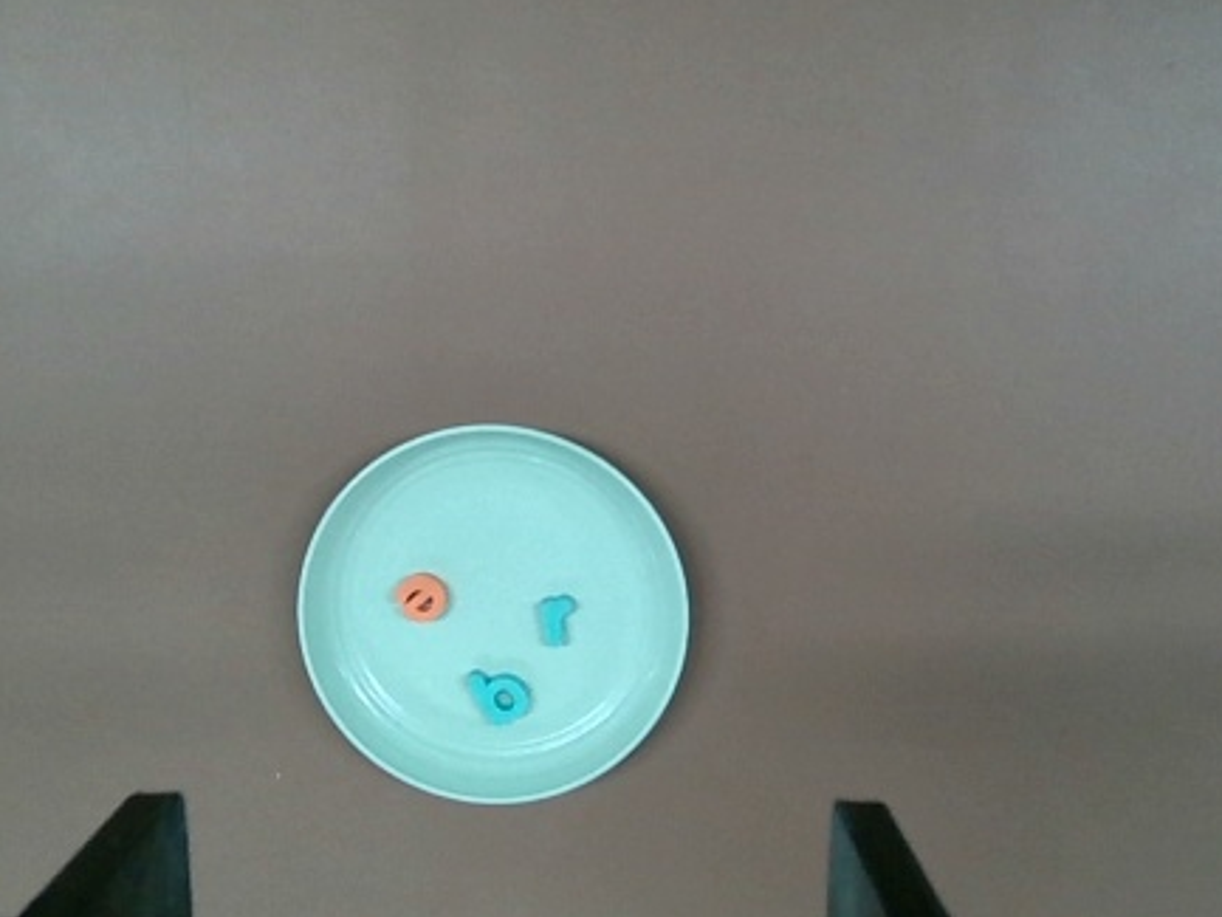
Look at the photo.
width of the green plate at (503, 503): 20 cm.
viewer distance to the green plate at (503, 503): 56 cm.
